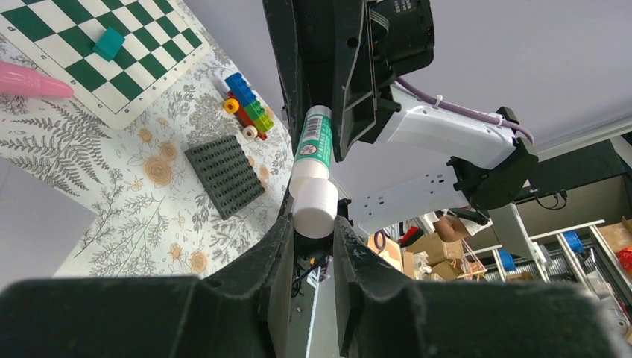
1. The surface at <83, 102> or the surface at <598, 224>: which one is farther away from the camera?
A) the surface at <83, 102>
B) the surface at <598, 224>
B) the surface at <598, 224>
2. Now determine: the surface at <463, 165> or the surface at <524, 274>, which is farther from the camera?
A) the surface at <524, 274>
B) the surface at <463, 165>
A) the surface at <524, 274>
3. What depth would a depth sensor at the camera report for the surface at <271, 196>?
A) 26.1 inches
B) 51.2 inches
A) 26.1 inches
4. How far does the surface at <463, 165> sit from the surface at <294, 89>?
A) 4.1 inches
B) 26.3 inches
C) 14.1 inches
D) 7.6 inches
C) 14.1 inches
